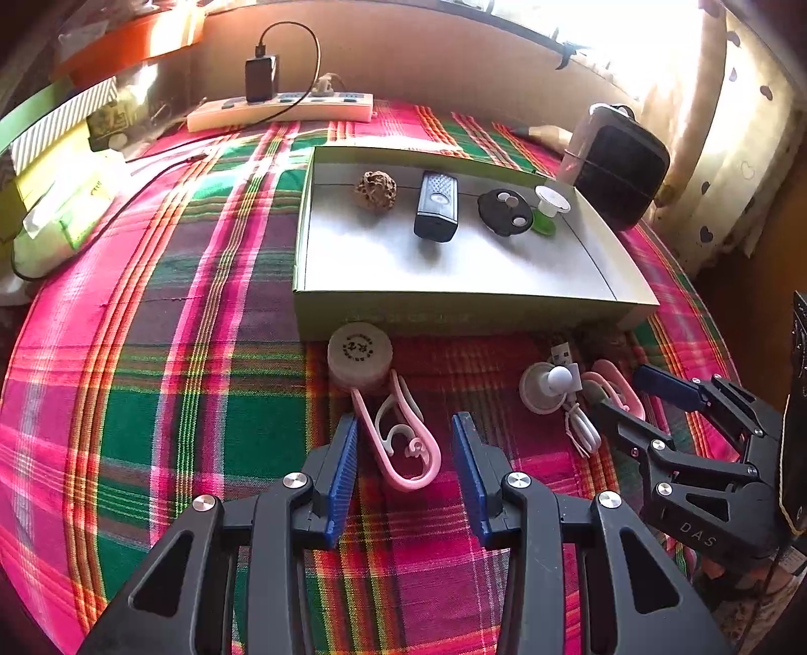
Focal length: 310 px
If the lens is focused on the brown lumpy ball, should I tell the photographer to turn the focus nearer or farther to sharpen the round white cap at pixel column 359, row 353?
A: farther
B: nearer
=> B: nearer
When the round disc is pulled away from the round white cap at pixel column 359, row 353, which side of the round disc goes first, left or right?
A: right
B: left
=> A: right
With y pointing up, when moving the mouse from the round white cap at pixel column 359, row 353 to the brown lumpy ball, is the vertical offset positive or negative?
A: positive
B: negative
=> A: positive
To move the brown lumpy ball onto the spot of the round disc by the shortest path, which way does it go in the image, left or right?
A: right
B: left
=> A: right
Suppose the round disc and the round white cap at pixel column 359, row 353 traded spots. Would the round disc then be nearer the camera than the round white cap at pixel column 359, row 353?
A: yes
B: no
=> A: yes
